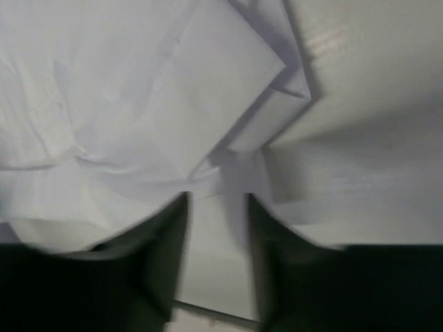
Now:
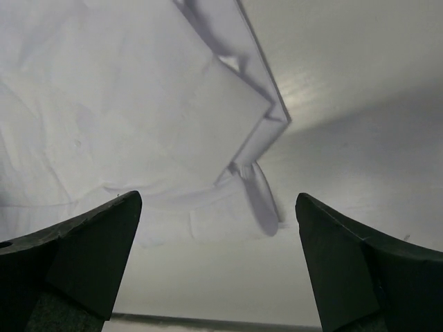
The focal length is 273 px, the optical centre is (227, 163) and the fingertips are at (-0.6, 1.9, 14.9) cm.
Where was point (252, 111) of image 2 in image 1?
[255, 74]
